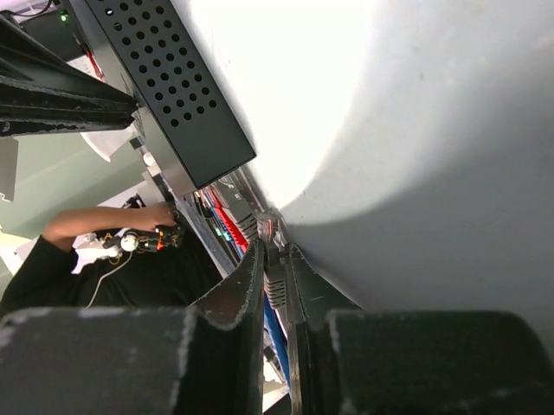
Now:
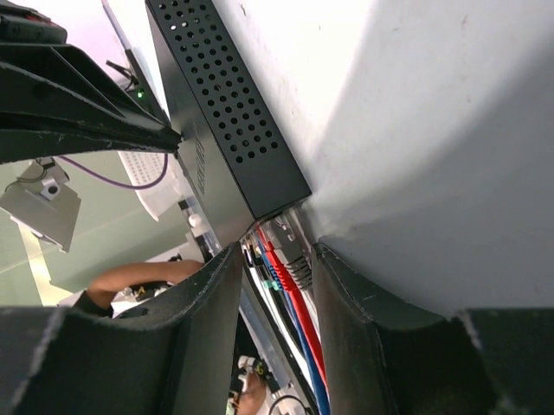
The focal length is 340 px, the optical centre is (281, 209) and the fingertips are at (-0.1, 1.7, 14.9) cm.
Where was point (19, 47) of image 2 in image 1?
out of view
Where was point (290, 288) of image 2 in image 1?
[241, 242]
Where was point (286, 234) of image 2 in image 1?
[233, 193]
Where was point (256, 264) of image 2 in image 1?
[206, 216]
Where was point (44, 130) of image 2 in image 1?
out of view
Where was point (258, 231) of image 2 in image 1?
[204, 189]
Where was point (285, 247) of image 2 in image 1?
[232, 207]
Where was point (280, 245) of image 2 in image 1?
[228, 204]
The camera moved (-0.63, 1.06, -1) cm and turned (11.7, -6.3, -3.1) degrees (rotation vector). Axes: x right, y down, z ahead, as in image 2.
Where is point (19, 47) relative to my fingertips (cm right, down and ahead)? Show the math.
Match in image 1: out of view, so can't triangulate
Estimated depth ≈ 15.8 cm
Right of the camera = (x - centre x) × depth / focal length = (19 - 281) × 15.8 / 340 = -12.2 cm
Down from the camera = (y - centre y) × depth / focal length = (47 - 209) × 15.8 / 340 = -7.5 cm
Offset = (right, down, depth) - fingertips = (-12.2, -7.5, 15.8) - (-0.1, 1.7, 14.9) = (-12.1, -9.2, 0.9) cm
Between the fingers? no
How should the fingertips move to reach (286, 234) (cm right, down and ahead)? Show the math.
Match in image 1: (233, 193)
Lens distortion: small
Corrected for the turn = (233, 193) rotated by (-11.7, 6.3, 3.1) degrees = (270, 261)
Parallax in y = 261 - 234 = 27 px
Pixels from centre = 261 - 209 = 52 px
Depth = (focal length × move down - pixels from centre × move ahead) / parallax = (340 × 1.06 - 52 × (-1)) / 27 = (360.4 - (-52)) / 27 = 412.4 / 27 = 15.3 cm
Right of the camera = (x - centre x) × depth / focal length = (286 - 281) × 15.3 / 340 = 0.2 cm
Down from the camera = (y - centre y) × depth / focal length = (234 - 209) × 15.3 / 340 = 1.1 cm
Offset = (right, down, depth) - fingertips = (0.2, 1.1, 15.3) - (-0.1, 1.7, 14.9) = (0.3, -0.6, 0.4) cm
Between the fingers? maybe
